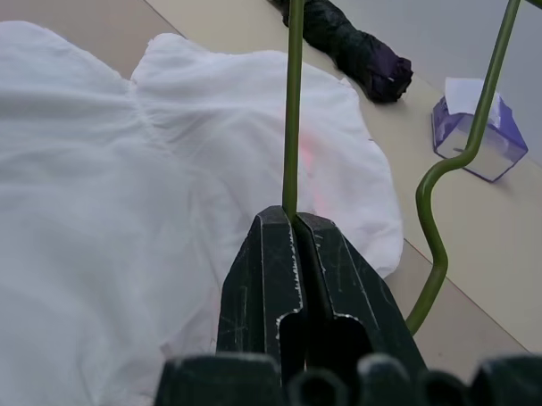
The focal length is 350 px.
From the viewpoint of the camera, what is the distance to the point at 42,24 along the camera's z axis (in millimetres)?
345

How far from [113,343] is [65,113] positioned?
18.5 cm

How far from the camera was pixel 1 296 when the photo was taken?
6.98 inches

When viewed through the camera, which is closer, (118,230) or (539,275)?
(118,230)

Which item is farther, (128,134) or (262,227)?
(128,134)

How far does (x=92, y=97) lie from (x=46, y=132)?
5.2 centimetres

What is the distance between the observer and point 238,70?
37.1 centimetres

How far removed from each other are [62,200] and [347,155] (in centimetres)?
23.6

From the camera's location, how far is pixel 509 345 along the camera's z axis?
0.309m

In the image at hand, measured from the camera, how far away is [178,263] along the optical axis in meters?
0.220

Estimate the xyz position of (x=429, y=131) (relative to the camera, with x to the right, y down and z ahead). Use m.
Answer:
(0.238, -0.108, 0.531)

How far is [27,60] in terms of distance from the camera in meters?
0.284

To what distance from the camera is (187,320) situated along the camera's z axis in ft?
0.658

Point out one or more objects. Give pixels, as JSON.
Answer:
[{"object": "wire hanger", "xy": [291, 95]}]

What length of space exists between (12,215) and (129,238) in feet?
0.227

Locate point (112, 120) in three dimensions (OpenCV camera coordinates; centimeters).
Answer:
(-12.8, -6.7, 28.0)

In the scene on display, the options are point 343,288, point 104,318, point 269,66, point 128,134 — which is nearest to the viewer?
point 343,288

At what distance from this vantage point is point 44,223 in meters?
0.210
